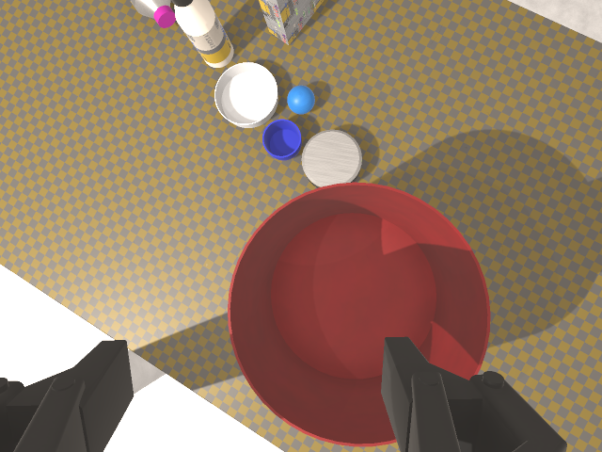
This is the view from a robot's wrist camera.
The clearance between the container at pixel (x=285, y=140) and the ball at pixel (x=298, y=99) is 18 mm.
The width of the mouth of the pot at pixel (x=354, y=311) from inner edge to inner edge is 246 mm.
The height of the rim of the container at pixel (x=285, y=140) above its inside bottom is 30 mm.
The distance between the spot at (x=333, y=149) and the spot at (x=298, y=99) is 87 mm.
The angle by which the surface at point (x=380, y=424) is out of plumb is 0 degrees.
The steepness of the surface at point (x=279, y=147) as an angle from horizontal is 0 degrees.
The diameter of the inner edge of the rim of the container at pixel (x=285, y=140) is 52 mm.
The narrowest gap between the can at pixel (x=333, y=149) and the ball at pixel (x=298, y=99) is 39 mm.
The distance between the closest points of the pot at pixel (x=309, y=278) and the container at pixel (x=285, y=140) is 93 mm.
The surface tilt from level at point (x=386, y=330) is 0 degrees.
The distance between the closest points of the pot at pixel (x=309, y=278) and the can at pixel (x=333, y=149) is 29 mm.
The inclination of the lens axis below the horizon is 82 degrees.
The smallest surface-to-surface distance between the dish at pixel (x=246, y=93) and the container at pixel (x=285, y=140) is 15 mm.
